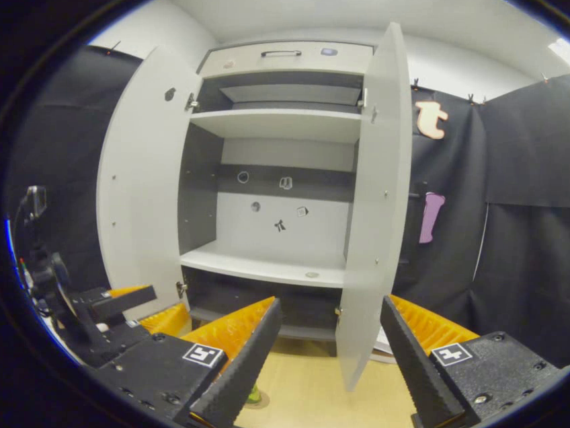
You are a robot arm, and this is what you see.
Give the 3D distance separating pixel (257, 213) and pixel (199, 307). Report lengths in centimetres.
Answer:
approx 42.4 centimetres
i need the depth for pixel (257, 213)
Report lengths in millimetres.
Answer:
About 756 millimetres.
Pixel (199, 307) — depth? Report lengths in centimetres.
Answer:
Its depth is about 61.4 centimetres.
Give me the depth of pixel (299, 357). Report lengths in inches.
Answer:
Estimated at 20.9 inches.
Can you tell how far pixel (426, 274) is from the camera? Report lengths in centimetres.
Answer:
It's roughly 91.7 centimetres from the lens.
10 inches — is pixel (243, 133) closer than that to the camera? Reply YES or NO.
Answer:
NO
